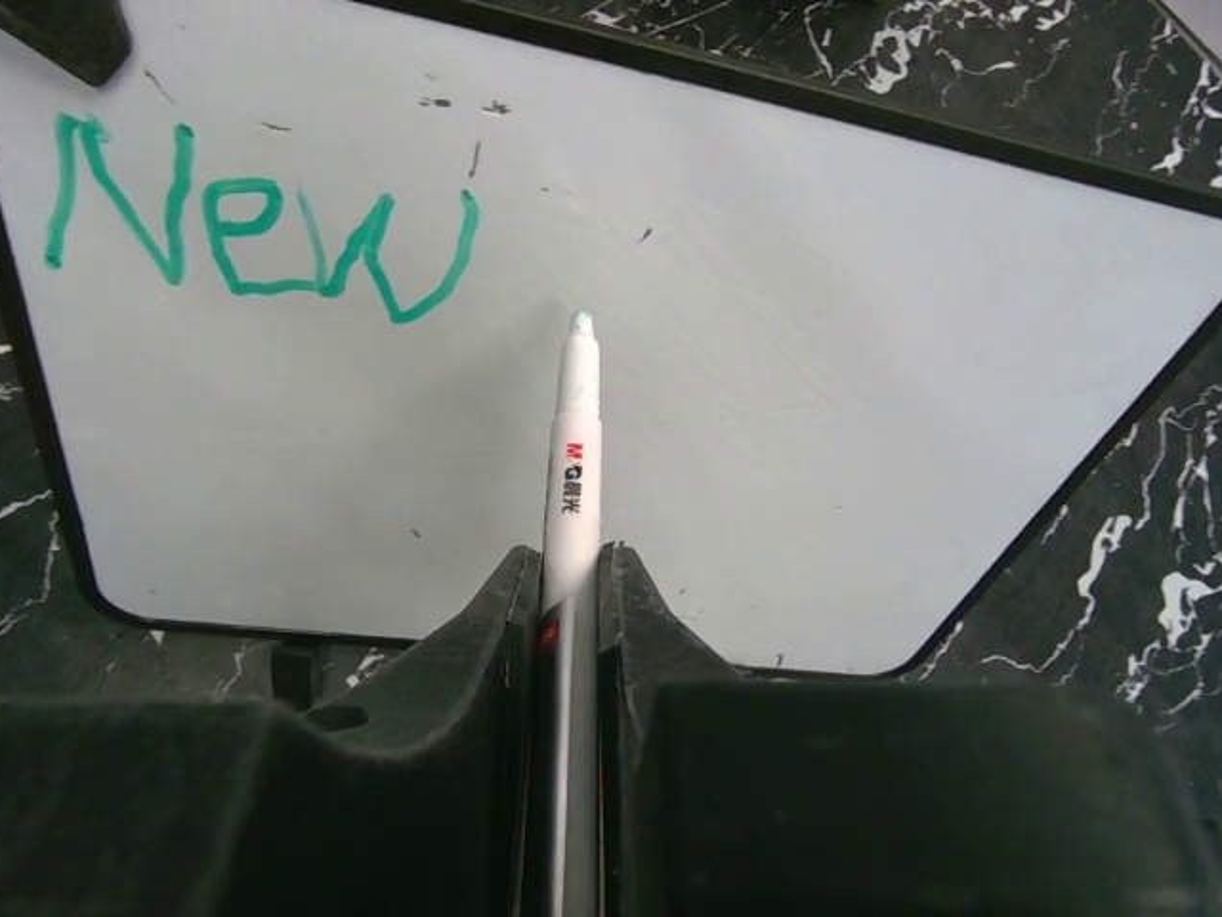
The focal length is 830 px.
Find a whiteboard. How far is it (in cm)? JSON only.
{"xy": [896, 310], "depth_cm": 20.7}
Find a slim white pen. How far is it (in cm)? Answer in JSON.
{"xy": [564, 812], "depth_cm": 10.8}
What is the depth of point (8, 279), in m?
0.183
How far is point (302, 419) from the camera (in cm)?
21.9
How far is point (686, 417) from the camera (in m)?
0.227
